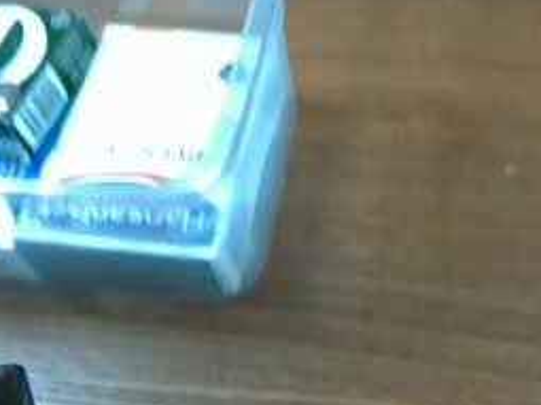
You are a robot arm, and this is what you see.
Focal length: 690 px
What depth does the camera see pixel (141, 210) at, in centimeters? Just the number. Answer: 26.4
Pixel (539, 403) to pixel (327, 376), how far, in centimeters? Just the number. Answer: 7.9
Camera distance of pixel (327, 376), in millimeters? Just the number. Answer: 266
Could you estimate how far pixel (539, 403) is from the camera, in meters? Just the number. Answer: 0.243
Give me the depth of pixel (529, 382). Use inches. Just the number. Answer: 9.8
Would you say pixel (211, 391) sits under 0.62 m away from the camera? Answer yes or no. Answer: Yes
